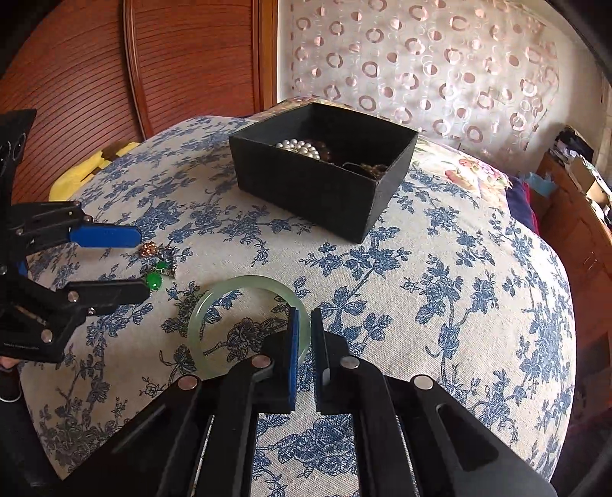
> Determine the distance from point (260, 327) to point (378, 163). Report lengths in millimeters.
201
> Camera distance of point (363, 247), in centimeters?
17.1
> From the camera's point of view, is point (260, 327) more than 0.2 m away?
No.
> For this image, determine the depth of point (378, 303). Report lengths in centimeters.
14.2
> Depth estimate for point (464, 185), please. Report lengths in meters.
0.775
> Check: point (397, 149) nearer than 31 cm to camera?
Yes.
